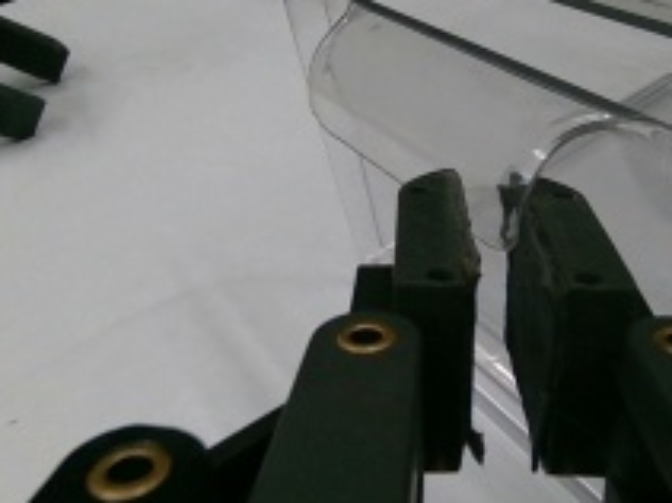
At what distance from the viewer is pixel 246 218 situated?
27.4cm

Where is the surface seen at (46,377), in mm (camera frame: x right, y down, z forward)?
(-89, 39, 233)

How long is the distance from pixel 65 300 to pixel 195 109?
131mm

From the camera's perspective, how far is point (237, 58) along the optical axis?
392 millimetres

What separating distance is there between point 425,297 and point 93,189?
26.3cm

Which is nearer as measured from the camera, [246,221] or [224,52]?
[246,221]

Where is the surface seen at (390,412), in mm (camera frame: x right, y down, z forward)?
(5, 14, 62)

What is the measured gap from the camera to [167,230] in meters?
0.280

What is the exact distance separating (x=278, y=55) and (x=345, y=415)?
346mm

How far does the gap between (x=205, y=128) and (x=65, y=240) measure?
84mm

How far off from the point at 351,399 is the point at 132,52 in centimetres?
40.3

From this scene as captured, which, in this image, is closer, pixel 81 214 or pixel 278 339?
pixel 278 339

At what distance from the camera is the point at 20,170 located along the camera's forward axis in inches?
13.40

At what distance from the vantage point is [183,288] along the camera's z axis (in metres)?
0.251

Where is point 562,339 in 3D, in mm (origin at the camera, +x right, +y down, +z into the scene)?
(25, 10, 76)

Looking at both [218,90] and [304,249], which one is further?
[218,90]

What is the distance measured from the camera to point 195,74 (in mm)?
385

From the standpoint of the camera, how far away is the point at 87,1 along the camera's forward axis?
0.513 meters

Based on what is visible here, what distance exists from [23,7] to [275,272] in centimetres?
38.6

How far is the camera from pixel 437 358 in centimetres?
8.0

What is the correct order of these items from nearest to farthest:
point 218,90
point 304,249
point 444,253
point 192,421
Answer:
1. point 444,253
2. point 192,421
3. point 304,249
4. point 218,90

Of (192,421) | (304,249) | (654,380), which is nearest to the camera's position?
(654,380)

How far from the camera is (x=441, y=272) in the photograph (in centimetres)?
8.2
